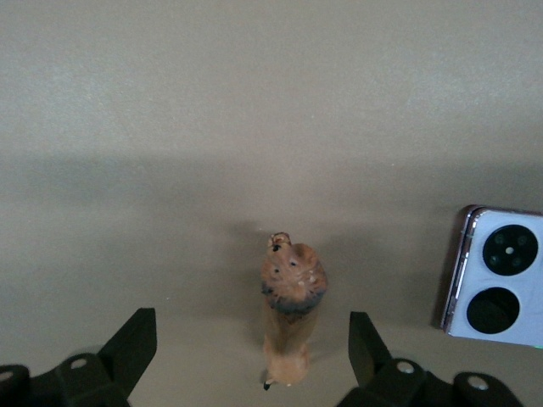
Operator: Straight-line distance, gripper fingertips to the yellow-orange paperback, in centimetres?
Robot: Not visible
